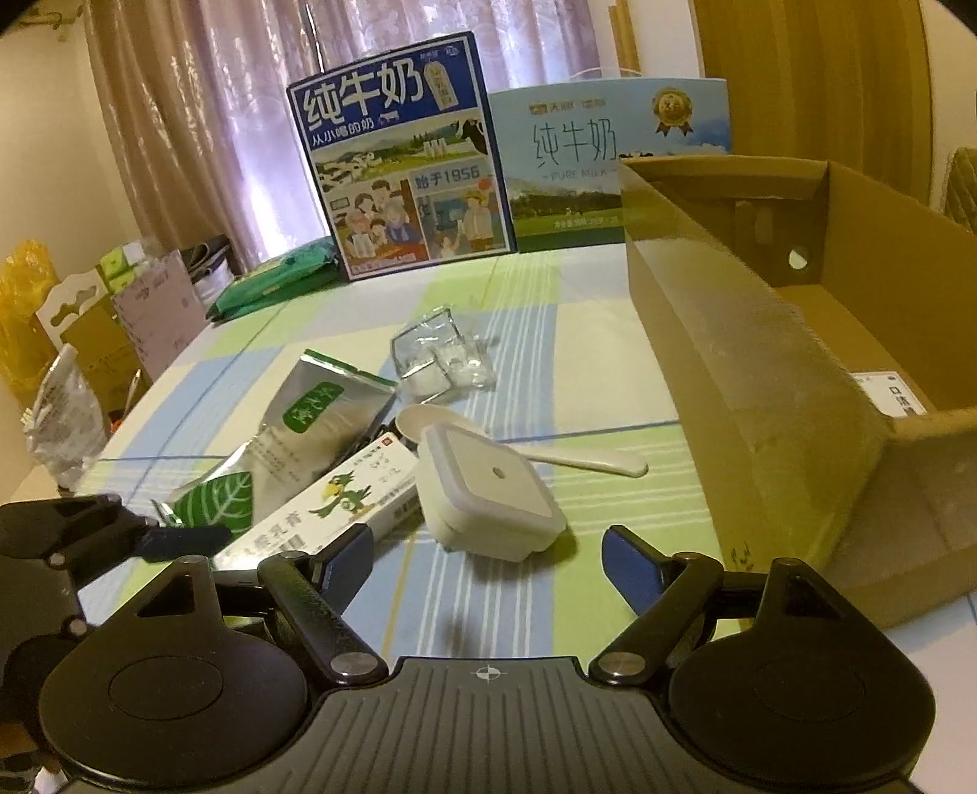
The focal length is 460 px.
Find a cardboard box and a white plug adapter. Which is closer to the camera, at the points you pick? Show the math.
Cardboard box: pixel (751, 391), depth ≈ 14.2 cm
White plug adapter: pixel (489, 495), depth ≈ 19.2 cm
Comparison: 14.2 < 19.2
Answer: cardboard box
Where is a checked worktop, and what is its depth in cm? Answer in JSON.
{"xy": [611, 318], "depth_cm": 37.1}
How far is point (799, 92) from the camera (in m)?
0.40
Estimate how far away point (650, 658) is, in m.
0.06
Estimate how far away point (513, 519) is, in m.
0.19
